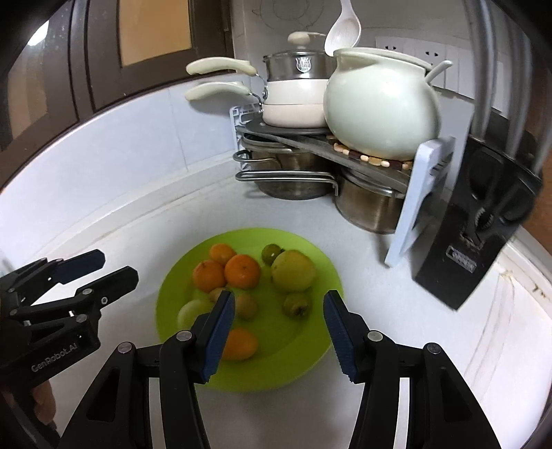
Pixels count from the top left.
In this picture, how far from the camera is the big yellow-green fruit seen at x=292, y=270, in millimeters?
215 millimeters, roughly.
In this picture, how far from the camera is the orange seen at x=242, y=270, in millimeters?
229 millimeters, roughly.
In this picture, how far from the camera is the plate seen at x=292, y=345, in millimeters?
189 millimeters, roughly.
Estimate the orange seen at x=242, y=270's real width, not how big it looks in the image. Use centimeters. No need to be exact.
The orange seen at x=242, y=270: about 4 centimeters.
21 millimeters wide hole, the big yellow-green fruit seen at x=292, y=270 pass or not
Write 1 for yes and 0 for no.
0
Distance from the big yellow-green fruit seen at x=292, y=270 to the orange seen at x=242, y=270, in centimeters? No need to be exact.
Straight line: 6 centimeters.
